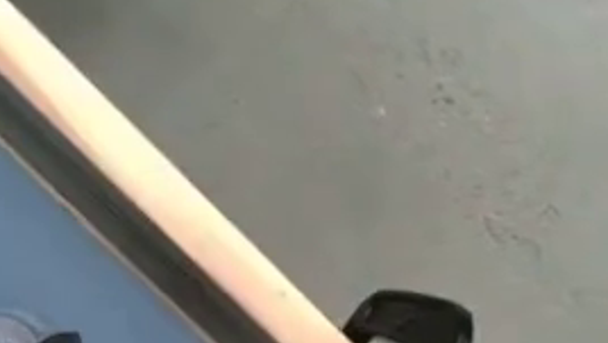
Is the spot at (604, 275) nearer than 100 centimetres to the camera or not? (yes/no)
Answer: no
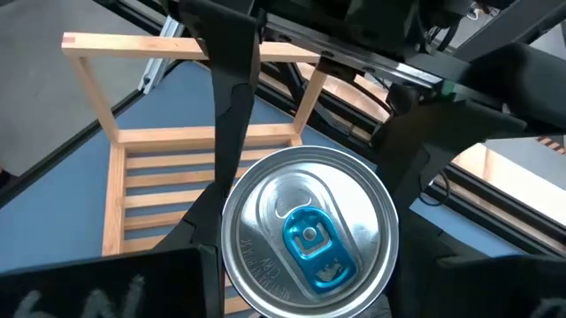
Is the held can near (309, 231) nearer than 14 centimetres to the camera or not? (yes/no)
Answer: yes
